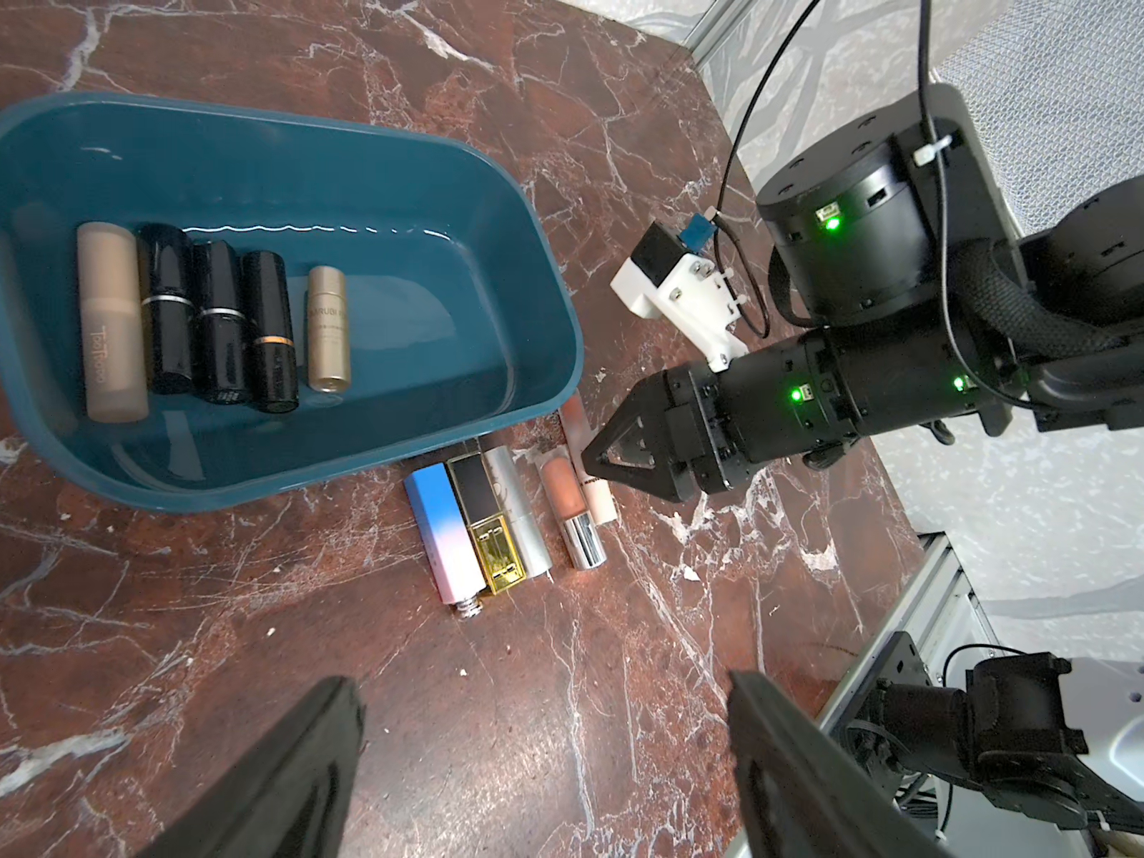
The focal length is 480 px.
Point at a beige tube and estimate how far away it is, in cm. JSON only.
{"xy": [109, 263], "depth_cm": 21.3}
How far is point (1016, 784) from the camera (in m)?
0.336
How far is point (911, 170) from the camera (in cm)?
16.9
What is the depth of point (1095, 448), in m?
0.517
